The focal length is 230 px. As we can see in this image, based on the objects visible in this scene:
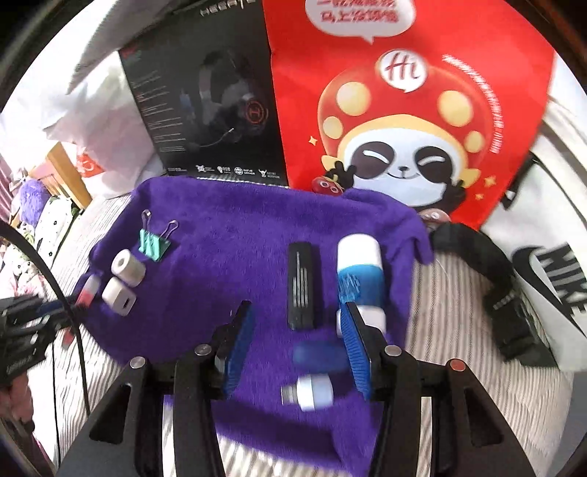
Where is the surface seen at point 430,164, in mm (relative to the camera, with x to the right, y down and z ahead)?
(113, -72, 159)

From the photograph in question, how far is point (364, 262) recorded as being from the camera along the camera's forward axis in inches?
6.36

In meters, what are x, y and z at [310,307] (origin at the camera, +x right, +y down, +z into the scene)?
(0.010, 0.045, 0.170)

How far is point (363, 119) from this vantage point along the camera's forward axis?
0.151 m

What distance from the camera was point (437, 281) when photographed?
0.188 m

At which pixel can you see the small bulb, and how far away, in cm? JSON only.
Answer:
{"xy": [312, 392], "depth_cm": 12.5}

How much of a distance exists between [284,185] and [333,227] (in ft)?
0.314

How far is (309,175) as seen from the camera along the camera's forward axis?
0.217 m

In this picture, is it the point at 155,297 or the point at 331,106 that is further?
the point at 155,297

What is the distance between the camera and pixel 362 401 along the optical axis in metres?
0.132

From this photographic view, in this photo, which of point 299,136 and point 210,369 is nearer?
point 210,369

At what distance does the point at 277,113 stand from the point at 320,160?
5.9 cm

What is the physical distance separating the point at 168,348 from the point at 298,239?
0.162 m

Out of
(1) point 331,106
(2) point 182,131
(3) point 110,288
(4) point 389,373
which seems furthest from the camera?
(2) point 182,131

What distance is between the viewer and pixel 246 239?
223 mm

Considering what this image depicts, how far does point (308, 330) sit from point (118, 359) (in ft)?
0.646

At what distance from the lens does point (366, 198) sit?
19.4 cm

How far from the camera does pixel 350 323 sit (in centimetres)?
10.0
